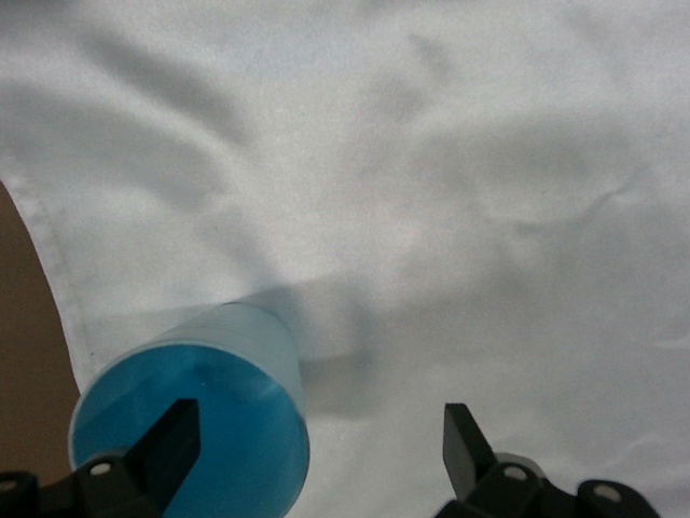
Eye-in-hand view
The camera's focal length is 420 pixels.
Q: Using clock directions with 12 straight ahead, is the blue cup nearer 9 o'clock or 3 o'clock for someone in front of the camera facing it?
A: 3 o'clock
Q: Seen from the camera, to align the gripper with the blue cup, should I move the gripper left or right?
A: left
